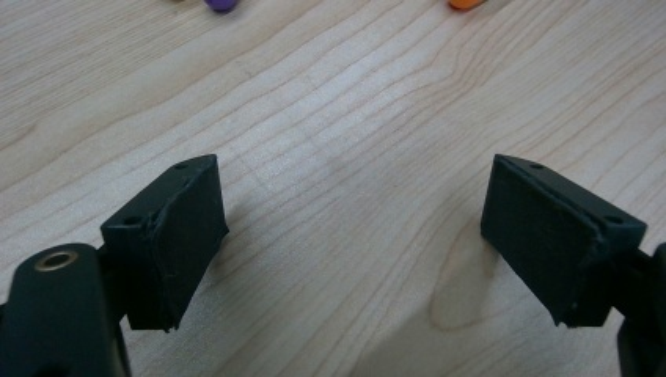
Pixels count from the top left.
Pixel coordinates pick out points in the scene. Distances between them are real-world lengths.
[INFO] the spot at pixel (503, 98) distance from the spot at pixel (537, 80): 1.7 cm
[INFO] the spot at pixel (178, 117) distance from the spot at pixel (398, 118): 7.5 cm
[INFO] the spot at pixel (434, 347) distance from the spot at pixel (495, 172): 4.8 cm
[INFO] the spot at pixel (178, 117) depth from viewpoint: 11.6 cm
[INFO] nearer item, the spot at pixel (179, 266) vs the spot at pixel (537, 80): the spot at pixel (179, 266)
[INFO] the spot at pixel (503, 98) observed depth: 12.0 cm
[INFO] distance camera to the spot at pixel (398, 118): 11.7 cm
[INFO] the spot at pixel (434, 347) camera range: 8.8 cm
